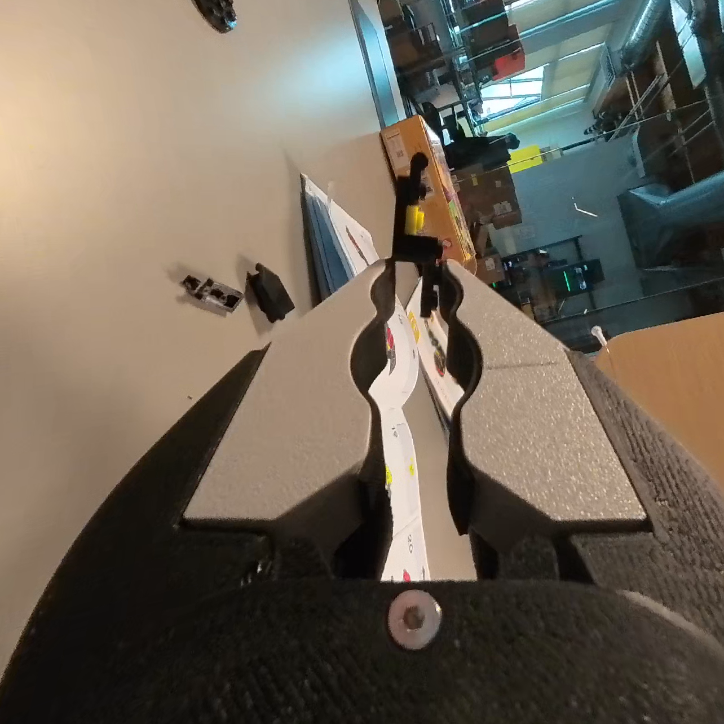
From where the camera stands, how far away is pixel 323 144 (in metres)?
0.29

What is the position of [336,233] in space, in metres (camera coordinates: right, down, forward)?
(-0.012, -0.071, 0.241)

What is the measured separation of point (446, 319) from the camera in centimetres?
12.1

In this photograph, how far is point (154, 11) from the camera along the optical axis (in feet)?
0.55

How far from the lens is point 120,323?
0.437ft

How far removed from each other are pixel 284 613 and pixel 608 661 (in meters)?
0.04

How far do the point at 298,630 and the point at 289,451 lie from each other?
0.03 meters

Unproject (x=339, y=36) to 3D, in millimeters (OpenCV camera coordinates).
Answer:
(-19, -300, 387)

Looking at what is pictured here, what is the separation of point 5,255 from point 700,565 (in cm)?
14.2

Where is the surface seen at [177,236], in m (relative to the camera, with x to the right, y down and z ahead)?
(-0.061, -0.044, 0.158)

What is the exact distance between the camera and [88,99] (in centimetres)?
13.4

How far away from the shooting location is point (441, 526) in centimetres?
35.7

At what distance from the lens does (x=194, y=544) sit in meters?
0.07

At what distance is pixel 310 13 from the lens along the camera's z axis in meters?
0.32

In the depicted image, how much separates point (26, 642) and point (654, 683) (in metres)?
0.07

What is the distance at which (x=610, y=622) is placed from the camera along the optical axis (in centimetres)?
5.1

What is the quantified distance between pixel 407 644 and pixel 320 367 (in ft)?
0.17
